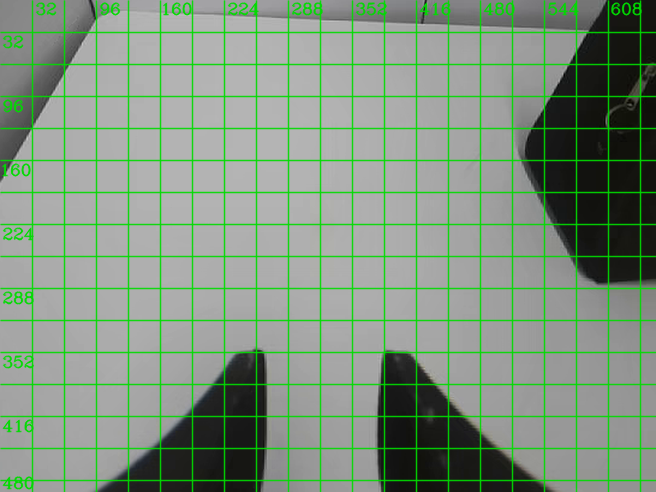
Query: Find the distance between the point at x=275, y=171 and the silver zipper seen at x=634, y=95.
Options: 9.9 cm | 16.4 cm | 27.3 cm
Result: 27.3 cm
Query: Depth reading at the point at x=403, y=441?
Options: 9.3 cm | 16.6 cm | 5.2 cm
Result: 9.3 cm
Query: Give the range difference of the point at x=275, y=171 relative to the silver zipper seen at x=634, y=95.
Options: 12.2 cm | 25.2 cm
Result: 12.2 cm
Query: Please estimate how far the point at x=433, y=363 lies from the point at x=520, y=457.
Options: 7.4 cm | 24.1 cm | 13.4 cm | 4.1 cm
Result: 7.4 cm
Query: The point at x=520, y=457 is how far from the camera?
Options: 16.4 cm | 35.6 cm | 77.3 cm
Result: 35.6 cm
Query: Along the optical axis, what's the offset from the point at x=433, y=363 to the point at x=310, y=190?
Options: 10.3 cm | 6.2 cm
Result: 10.3 cm
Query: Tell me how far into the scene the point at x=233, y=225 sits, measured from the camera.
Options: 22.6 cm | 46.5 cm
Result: 46.5 cm
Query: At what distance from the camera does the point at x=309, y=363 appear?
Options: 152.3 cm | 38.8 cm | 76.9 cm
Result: 38.8 cm
